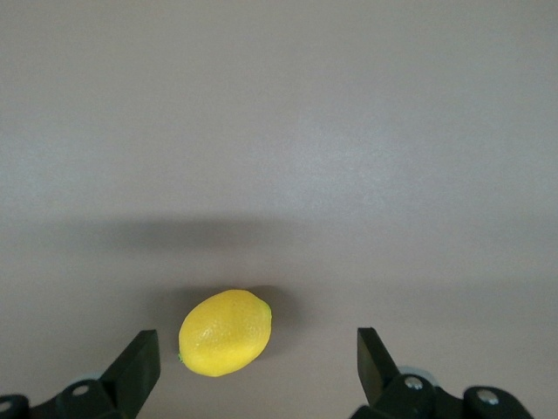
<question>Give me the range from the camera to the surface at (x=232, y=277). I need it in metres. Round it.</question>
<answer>0.32</answer>
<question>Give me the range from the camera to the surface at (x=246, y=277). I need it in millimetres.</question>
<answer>320</answer>
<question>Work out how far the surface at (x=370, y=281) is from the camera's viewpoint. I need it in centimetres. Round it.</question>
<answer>32</answer>
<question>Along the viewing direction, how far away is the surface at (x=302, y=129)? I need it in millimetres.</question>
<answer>316</answer>
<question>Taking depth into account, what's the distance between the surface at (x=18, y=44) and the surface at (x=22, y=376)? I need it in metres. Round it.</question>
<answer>0.32</answer>
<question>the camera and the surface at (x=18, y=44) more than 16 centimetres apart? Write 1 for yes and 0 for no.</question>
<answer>1</answer>
